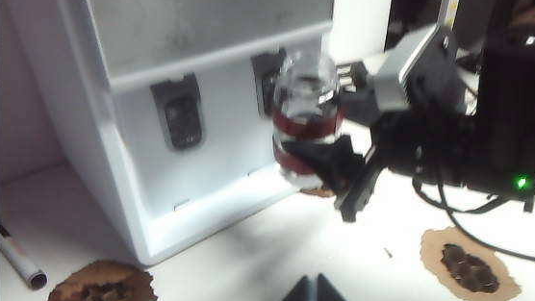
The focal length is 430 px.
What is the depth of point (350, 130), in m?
0.71
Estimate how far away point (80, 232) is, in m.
0.53
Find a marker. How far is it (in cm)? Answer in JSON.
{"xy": [32, 275], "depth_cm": 46.2}
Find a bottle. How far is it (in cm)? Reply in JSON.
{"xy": [306, 98], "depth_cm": 35.5}
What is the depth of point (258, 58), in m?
0.43
